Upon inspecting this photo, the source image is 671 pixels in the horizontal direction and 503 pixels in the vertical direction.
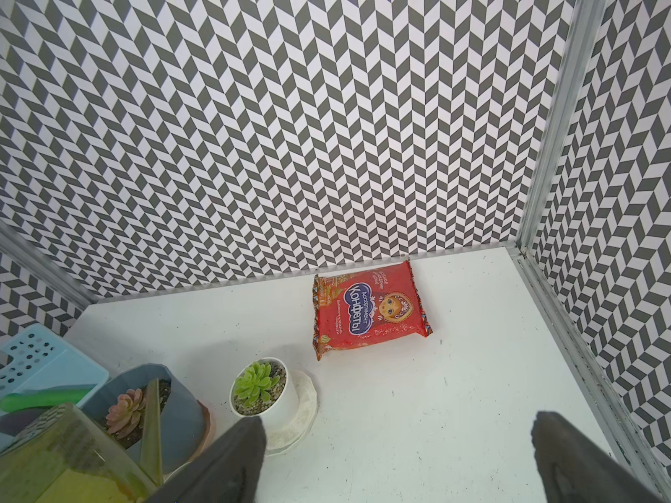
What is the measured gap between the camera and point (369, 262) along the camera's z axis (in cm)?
74.2

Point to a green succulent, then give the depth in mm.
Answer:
(256, 383), 459 mm

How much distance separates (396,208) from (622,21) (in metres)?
0.436

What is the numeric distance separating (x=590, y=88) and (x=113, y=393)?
0.900 meters

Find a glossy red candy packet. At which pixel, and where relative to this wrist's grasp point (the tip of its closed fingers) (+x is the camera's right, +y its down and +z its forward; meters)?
(369, 312), offset (0.060, 0.063, 0.478)

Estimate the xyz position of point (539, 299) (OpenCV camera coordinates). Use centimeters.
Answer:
(44.4, 9.8, 55.2)

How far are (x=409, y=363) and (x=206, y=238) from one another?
0.537 m

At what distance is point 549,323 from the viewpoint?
51.2 centimetres

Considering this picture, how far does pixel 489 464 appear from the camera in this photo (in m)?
0.384

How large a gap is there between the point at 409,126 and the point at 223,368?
0.583 meters

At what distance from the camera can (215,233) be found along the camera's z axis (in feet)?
2.323

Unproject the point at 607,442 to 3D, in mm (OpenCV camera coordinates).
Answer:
(414, 273, 365)

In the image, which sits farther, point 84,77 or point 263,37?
point 84,77

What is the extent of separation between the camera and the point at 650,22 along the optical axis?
305mm

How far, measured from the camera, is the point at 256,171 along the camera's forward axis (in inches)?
23.71

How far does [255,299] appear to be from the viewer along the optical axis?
0.714m

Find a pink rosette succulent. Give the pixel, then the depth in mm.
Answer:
[126, 409], 460 mm

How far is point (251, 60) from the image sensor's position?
47.9 centimetres

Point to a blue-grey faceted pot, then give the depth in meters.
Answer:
(180,414), 0.458 meters

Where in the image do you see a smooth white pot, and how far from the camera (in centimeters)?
[282, 401], 44.6 centimeters

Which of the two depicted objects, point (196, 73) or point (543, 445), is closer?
point (543, 445)
